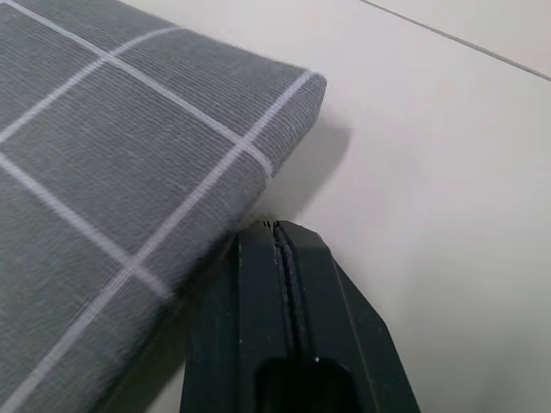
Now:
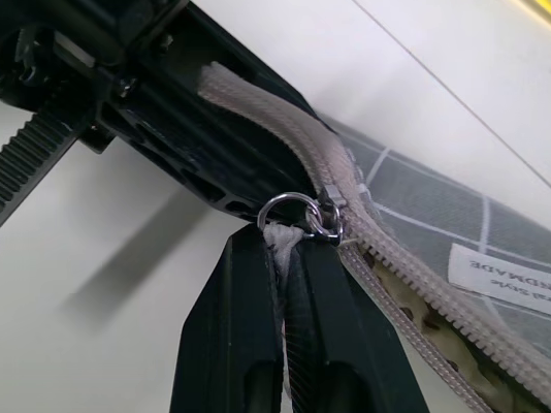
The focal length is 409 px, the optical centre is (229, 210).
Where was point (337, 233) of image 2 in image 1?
moved
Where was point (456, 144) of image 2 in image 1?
[328, 30]
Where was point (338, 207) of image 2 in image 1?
moved
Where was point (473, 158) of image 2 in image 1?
[355, 41]
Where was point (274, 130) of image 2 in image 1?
moved
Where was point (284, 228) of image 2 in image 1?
moved
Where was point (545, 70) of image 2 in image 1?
out of view
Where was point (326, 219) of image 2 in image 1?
moved
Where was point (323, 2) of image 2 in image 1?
out of view
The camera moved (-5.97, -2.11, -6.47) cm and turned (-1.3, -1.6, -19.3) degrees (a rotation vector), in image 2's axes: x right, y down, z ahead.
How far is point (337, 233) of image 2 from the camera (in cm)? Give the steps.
Match in image 1: it moved, so can't triangulate
Estimated depth ~ 8.7 cm
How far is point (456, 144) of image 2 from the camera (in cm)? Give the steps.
Match in image 1: (328, 30)
Lens distortion: small
Corrected for the turn = (328, 30) rotated by (1.3, 1.6, 19.3) degrees = (398, 63)
Shift in y = 63 - 144 = -81 px
Pixels from centre = 63 - 210 = -147 px
Depth = (focal length * move down - pixels from centre * move ahead) / shift = (409 * (-2.11) - (-147) * (-6.47)) / (-81) = (-862.99 - 951.09) / (-81) = -1814.08 / (-81) = 22.4 cm
